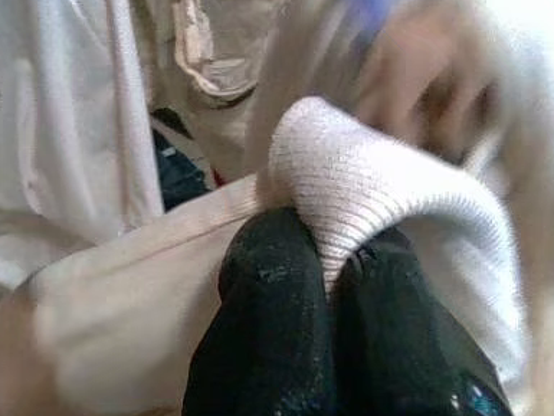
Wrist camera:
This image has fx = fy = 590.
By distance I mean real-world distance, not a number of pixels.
Measured point to point, point (74, 261) and point (180, 5) are 47.4 cm apart.
The camera sees point (74, 261) at a depth of 13.8 cm.
The range from the camera to point (180, 5) is 55.9 cm.
The estimated distance from point (100, 148) to point (131, 62) is 8.1 cm.
The z-distance from the camera to point (131, 62) is 42.8 cm.
